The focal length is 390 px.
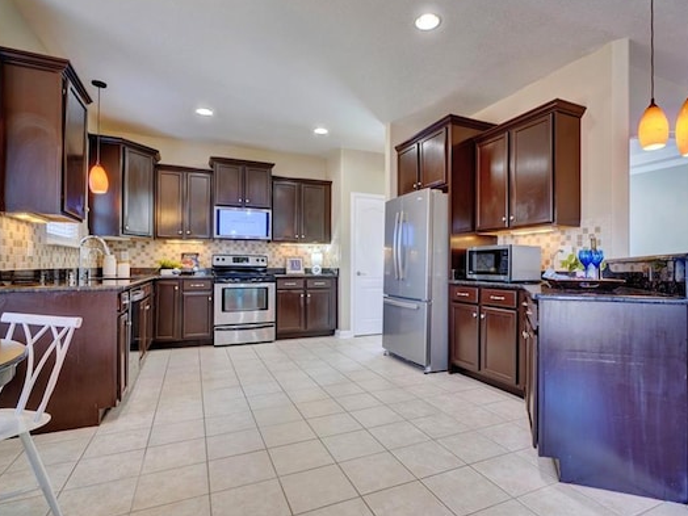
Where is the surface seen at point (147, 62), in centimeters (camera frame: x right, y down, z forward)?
(-169, -170, 351)

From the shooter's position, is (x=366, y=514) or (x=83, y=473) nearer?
(x=366, y=514)

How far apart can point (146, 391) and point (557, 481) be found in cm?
308

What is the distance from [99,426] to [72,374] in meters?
0.38

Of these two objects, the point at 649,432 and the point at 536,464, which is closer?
the point at 649,432

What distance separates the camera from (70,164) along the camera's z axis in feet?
9.61

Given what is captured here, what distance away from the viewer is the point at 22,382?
2508mm

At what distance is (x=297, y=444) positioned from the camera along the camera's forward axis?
2319mm

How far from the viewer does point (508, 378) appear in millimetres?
3033

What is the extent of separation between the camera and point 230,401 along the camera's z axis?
122 inches

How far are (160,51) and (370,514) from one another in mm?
3652

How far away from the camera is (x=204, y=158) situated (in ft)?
19.0

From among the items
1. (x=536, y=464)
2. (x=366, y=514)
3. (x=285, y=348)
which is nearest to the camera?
(x=366, y=514)

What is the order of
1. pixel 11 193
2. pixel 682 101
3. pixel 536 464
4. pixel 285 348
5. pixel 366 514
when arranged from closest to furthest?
pixel 366 514 → pixel 536 464 → pixel 11 193 → pixel 682 101 → pixel 285 348

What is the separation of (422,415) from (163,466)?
5.32ft

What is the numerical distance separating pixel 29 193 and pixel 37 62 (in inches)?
33.4

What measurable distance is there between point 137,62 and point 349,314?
12.6ft

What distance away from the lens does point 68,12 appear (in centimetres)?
286

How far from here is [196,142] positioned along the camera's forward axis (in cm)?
572

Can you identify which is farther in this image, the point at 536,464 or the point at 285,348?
the point at 285,348

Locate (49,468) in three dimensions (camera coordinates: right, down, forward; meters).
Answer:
(-1.52, 1.09, 2.11)

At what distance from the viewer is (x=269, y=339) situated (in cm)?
534

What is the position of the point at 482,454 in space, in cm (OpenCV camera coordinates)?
(79, 111, 212)
